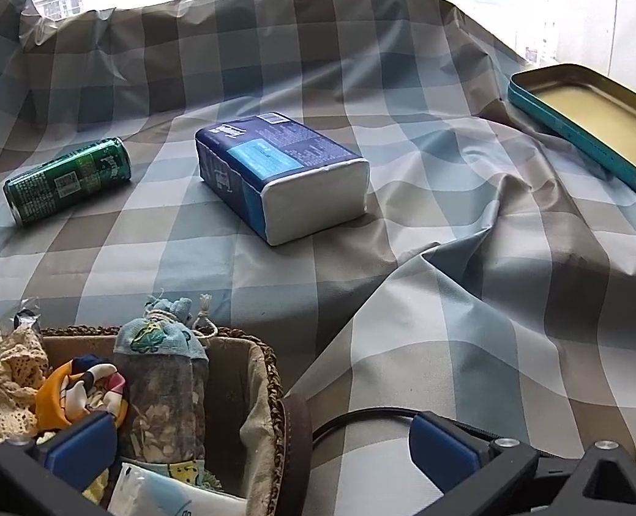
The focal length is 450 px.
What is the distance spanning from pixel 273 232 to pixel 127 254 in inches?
5.21

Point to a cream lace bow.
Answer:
(7, 378)

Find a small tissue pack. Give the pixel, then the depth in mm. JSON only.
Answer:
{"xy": [182, 504], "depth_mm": 198}

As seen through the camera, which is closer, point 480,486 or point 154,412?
point 480,486

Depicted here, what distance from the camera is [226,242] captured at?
1.266 feet

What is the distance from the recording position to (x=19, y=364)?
0.254m

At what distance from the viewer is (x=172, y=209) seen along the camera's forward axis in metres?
0.438

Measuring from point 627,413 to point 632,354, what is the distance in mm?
76

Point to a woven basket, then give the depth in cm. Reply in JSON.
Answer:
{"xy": [267, 390], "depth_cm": 25.6}

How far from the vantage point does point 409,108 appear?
674 millimetres

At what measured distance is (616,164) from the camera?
473 millimetres

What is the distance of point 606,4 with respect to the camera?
1.053m

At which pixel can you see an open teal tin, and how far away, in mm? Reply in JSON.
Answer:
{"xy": [616, 131], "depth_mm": 554}

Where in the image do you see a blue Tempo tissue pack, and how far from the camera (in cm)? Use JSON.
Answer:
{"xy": [280, 170], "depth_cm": 36.1}

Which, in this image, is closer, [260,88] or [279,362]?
[279,362]

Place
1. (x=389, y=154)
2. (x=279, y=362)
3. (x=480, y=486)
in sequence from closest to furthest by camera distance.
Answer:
(x=480, y=486) < (x=279, y=362) < (x=389, y=154)

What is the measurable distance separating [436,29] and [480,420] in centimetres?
68.8

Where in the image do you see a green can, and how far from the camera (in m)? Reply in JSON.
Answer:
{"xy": [68, 180], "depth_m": 0.439}

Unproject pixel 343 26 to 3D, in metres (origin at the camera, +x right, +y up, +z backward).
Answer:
(0.050, 0.382, -0.687)

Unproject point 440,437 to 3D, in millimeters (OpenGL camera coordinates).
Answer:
(32, -44, -106)

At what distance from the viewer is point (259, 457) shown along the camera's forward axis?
23.3 cm

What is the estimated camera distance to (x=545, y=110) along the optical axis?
555 millimetres

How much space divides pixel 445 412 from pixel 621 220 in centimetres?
35.2
